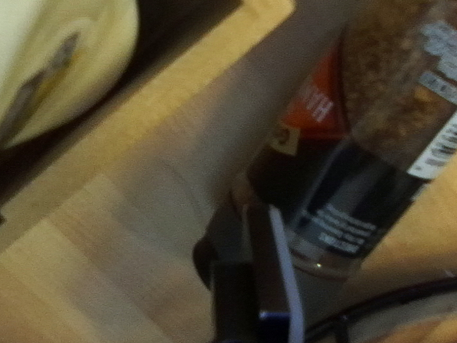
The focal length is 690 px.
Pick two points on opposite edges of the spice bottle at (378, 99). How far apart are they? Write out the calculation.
Actual size ≈ 4.1 cm
Edges: (323, 60), (454, 153)
Apparent size = sqrt((454 - 323)^2 + (153 - 60)^2) = 161 px
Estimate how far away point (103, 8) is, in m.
0.13
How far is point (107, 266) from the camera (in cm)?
24.6
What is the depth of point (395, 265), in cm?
23.1
